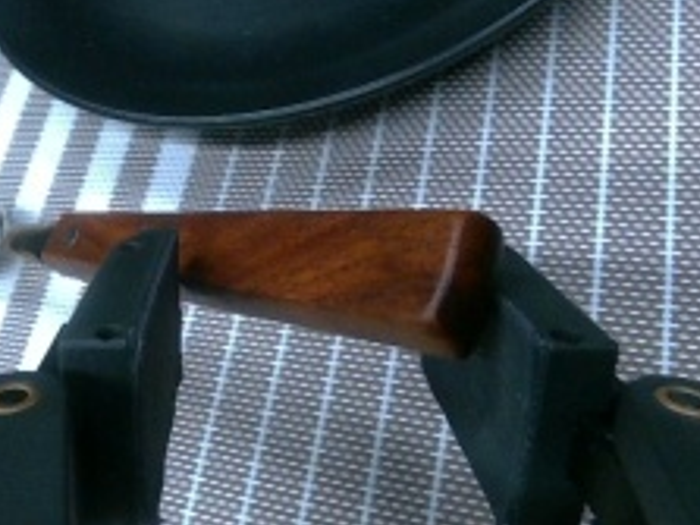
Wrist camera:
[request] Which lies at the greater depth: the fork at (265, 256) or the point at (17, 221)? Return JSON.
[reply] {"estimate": "point at (17, 221)"}
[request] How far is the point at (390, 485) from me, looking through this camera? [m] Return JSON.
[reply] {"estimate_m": 0.142}
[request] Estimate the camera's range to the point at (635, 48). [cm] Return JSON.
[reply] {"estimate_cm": 16.8}
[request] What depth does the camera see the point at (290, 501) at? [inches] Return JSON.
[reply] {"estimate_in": 5.7}
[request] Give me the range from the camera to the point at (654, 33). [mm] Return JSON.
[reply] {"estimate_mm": 168}
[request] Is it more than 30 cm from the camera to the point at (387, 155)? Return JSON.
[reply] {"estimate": false}
